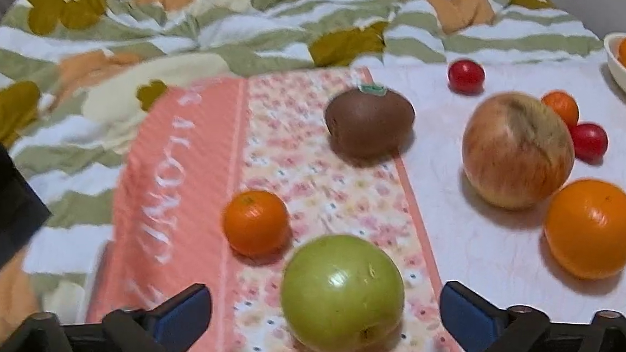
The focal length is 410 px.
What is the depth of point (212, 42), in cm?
84.6
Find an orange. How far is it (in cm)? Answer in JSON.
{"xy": [591, 221], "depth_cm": 17.6}
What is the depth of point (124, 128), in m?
0.627
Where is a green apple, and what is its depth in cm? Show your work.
Location: (341, 294)
Edges: (285, 318), (396, 267)
Apparent size = √((396 - 285)² + (318 - 267)²) = 122 px
Physical size ≈ 5.1 cm
Distance = focal length · physical size / apparent size = 410 · 5.1 / 122 = 17.1 cm
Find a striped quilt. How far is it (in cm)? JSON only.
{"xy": [70, 79], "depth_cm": 70.1}
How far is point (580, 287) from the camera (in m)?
0.194
